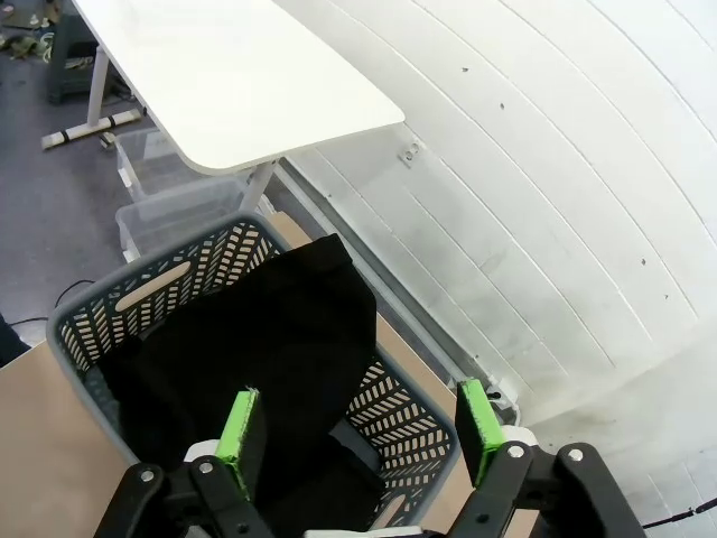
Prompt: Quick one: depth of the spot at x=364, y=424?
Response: 42 cm

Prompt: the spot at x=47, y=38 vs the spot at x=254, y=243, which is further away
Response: the spot at x=47, y=38

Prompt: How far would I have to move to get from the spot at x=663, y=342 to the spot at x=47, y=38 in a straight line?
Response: 337 cm

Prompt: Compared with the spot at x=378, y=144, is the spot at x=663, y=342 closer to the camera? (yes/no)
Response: yes

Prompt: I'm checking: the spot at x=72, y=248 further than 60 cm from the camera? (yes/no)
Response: yes

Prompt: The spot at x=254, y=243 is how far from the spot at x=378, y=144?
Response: 130 cm

